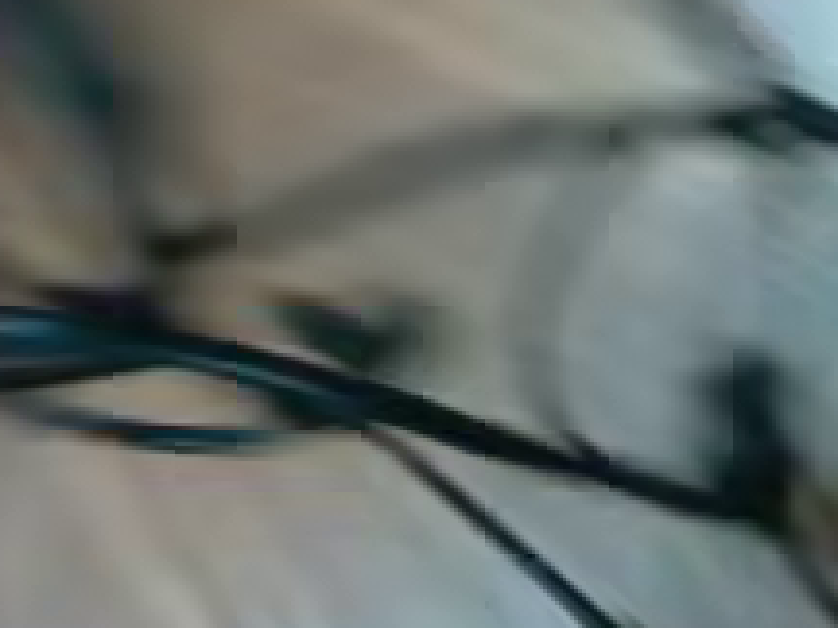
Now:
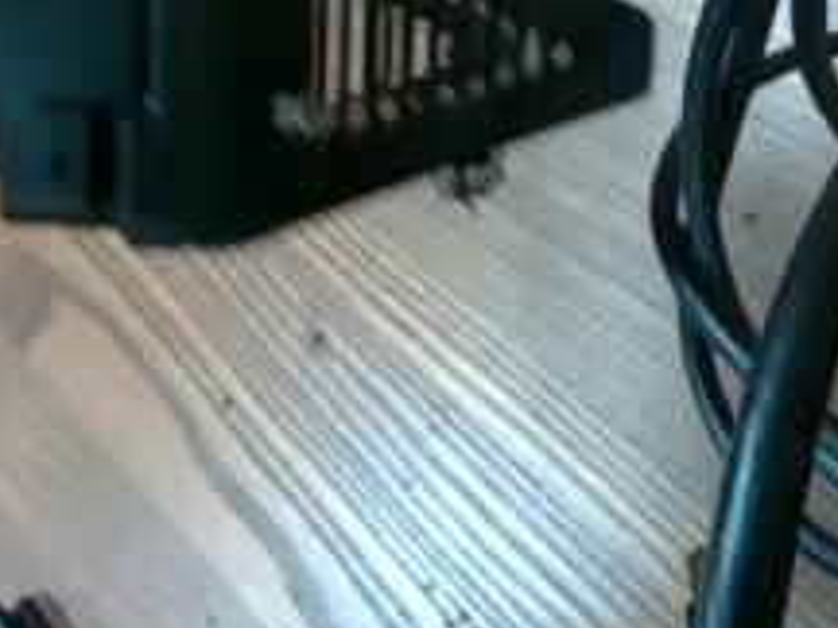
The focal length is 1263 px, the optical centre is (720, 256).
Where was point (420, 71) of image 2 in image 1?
moved
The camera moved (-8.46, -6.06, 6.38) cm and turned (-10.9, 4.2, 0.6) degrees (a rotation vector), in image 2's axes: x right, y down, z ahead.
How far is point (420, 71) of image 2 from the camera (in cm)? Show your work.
Same point in image 1: it moved, so can't triangulate
Depth ≈ 20.1 cm
